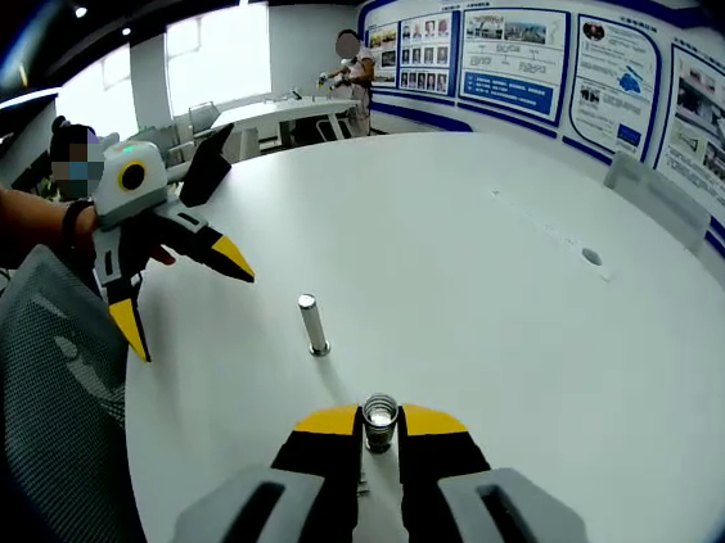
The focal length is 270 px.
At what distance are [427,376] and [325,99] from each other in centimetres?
262.5

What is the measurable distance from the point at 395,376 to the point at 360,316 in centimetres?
6.6

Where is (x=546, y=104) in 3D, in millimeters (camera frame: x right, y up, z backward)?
(1415, 1343, -1458)

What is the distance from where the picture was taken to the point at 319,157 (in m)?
0.604

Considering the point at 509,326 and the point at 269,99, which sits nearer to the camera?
the point at 509,326

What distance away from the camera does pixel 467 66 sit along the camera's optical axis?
1970 millimetres

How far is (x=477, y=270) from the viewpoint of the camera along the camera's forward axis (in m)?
0.279

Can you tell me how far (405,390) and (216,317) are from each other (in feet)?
0.620

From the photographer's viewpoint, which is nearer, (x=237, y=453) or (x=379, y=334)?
(x=237, y=453)

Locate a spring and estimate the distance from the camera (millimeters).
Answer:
(378, 415), 114 millimeters

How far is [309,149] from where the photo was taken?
67.3 cm

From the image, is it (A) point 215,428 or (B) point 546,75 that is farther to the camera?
(B) point 546,75

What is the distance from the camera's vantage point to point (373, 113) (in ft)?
12.862

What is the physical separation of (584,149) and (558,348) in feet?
6.841

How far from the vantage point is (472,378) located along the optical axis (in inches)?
7.24

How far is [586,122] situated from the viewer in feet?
3.991

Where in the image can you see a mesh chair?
[55,399]

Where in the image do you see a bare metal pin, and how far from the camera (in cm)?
[311,322], 18.1 cm

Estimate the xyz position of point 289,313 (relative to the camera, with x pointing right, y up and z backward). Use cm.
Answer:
(-6.7, -3.8, -24.1)

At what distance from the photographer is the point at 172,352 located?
0.204 metres
